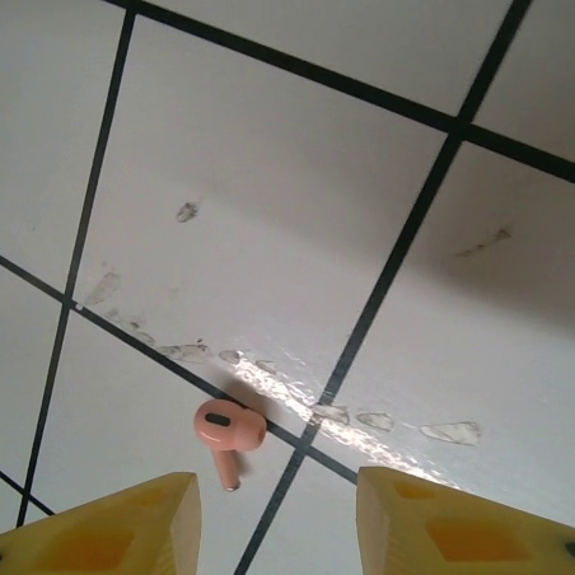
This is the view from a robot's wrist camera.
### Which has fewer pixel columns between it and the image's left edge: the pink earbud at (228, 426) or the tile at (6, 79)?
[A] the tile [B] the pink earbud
A

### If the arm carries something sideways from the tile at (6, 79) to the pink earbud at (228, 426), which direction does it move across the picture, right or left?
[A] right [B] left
A

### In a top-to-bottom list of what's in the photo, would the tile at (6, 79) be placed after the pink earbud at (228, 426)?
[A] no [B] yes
A

